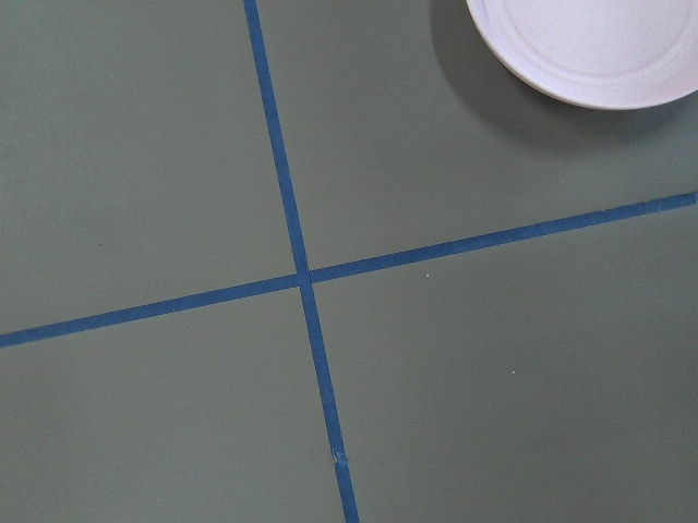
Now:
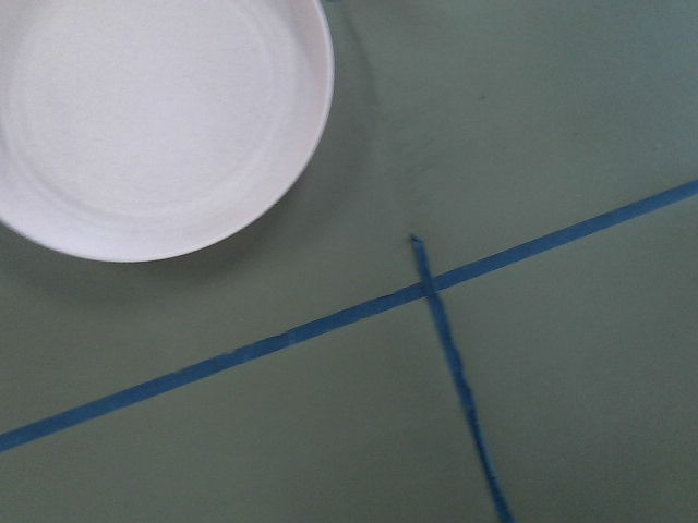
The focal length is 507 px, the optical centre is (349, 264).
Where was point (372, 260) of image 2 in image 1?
out of view
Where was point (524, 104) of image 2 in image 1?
out of view
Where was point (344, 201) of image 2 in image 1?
out of view
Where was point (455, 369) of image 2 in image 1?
out of view
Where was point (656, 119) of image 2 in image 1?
out of view
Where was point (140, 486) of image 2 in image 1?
[543, 300]
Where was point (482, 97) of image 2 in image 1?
out of view
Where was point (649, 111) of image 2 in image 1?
out of view
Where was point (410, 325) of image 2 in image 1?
out of view
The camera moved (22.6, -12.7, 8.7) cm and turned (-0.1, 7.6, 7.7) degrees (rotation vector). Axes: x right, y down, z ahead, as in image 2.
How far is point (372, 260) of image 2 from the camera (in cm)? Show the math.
Match in image 1: out of view, so can't triangulate
Depth by eye ≈ 33.7 cm
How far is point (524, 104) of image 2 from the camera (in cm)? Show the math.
Match in image 1: out of view, so can't triangulate
Depth by eye ≈ 35.6 cm
